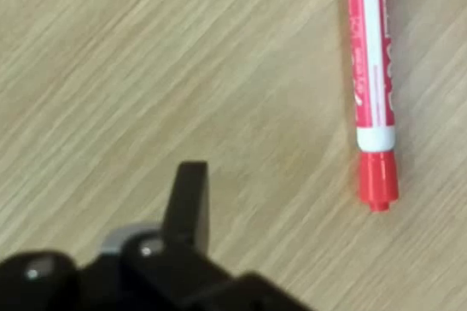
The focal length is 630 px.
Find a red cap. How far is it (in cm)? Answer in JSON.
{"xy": [376, 162], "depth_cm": 28.6}
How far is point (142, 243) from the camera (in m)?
0.12
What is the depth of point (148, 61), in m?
0.29
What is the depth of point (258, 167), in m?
0.30
